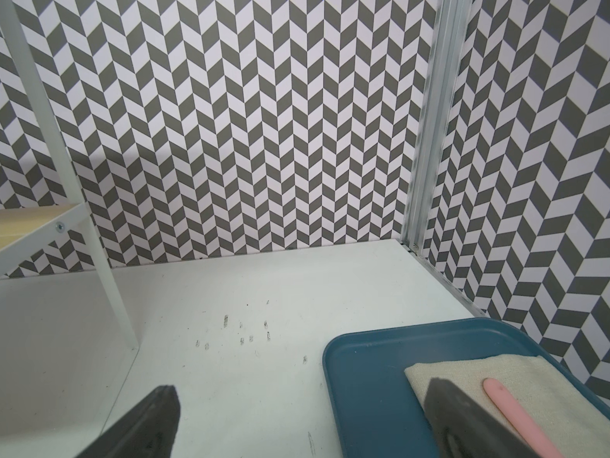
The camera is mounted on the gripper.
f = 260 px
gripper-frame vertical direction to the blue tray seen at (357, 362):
down
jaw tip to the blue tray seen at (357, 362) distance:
205 mm
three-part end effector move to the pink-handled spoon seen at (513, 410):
185 mm right, 117 mm down and 68 mm forward
